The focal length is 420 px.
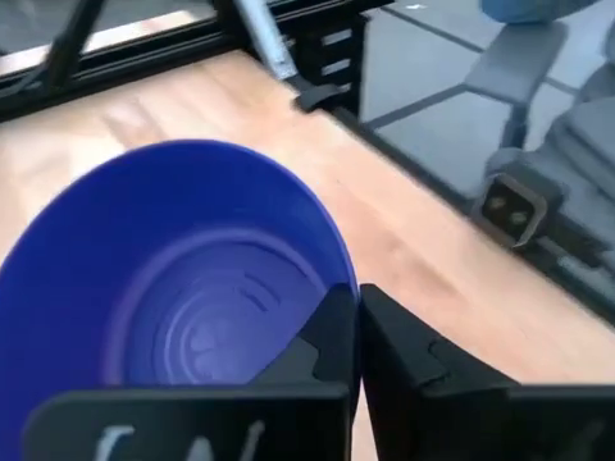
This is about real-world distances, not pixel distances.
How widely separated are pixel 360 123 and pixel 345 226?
146 mm

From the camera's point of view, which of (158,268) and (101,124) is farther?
(101,124)

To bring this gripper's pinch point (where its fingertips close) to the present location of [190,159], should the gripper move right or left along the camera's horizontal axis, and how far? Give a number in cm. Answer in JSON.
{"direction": "left", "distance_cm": 5.3}

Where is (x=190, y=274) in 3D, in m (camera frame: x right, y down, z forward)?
(-0.045, 0.017, 0.162)

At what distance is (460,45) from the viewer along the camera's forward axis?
2540mm

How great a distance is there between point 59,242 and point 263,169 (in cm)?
7.8

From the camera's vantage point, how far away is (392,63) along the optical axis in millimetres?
2394

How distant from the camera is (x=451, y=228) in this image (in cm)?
32.2

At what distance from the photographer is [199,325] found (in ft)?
0.52

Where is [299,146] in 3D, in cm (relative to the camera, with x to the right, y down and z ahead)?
(-0.8, -8.1, 40.5)

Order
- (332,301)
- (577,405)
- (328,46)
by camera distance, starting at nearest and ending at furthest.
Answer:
1. (577,405)
2. (332,301)
3. (328,46)

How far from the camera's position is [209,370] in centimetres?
15.1

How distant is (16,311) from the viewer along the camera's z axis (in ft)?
0.45

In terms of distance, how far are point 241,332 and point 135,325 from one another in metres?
0.04

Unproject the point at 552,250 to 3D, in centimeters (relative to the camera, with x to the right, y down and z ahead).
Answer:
(16.8, 1.4, 27.8)

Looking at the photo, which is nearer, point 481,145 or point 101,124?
point 101,124

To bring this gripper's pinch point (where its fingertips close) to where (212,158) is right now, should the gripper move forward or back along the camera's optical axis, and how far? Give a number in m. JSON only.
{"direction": "forward", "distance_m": 0.030}

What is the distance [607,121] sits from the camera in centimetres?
53.4

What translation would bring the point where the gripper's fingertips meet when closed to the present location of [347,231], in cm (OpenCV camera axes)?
(1.8, -2.0, 21.6)

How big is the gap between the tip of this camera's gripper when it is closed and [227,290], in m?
0.07

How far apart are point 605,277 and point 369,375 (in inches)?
9.88

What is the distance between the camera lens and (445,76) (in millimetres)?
2277

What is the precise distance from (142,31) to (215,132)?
0.879 feet

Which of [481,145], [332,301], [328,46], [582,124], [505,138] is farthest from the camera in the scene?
[481,145]

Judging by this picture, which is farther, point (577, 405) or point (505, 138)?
point (505, 138)

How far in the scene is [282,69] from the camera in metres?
0.50

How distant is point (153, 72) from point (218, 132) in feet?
0.55
